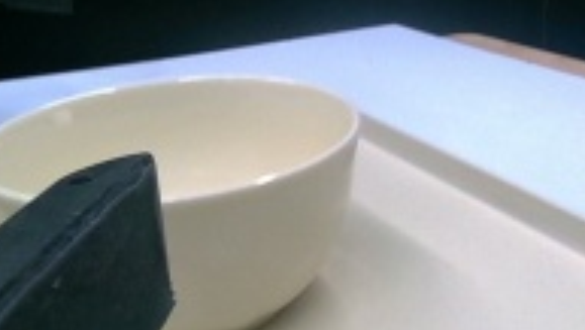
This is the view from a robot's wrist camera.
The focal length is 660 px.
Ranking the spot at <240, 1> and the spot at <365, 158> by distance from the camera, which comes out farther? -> The spot at <240, 1> is more distant.
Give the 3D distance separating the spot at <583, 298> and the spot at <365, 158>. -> It's about 15.5 centimeters.
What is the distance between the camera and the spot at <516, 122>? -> It's roughly 39.3 centimeters from the lens.
